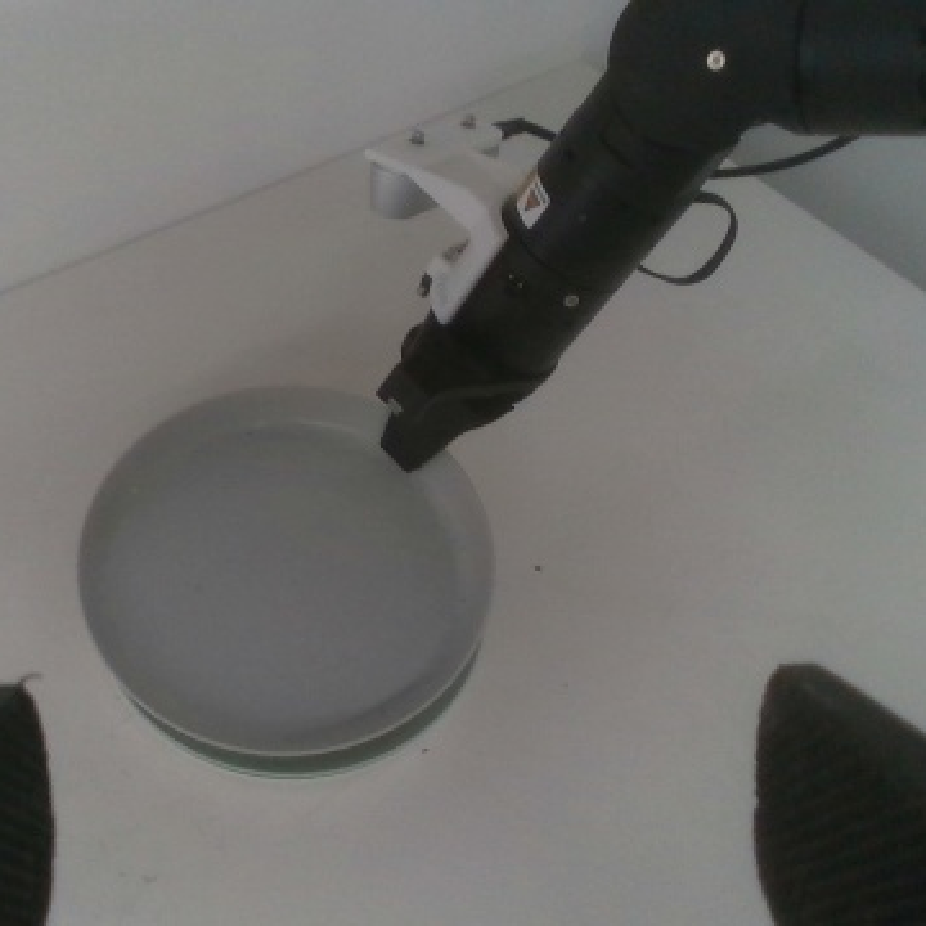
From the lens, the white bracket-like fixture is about 46.6 centimeters away.
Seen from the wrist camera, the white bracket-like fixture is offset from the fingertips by 2.7 centimeters to the right.
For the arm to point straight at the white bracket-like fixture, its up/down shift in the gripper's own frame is 0.4 centimeters up.
